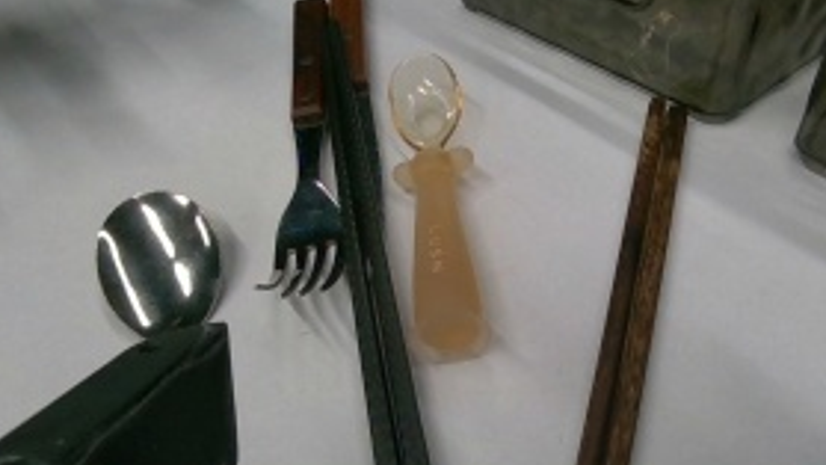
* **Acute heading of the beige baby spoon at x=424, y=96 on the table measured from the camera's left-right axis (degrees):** 86°
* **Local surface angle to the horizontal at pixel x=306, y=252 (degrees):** 7°
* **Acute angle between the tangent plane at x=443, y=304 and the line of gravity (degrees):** 68°
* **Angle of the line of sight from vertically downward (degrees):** 48°
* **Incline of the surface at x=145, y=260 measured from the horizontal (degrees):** 25°
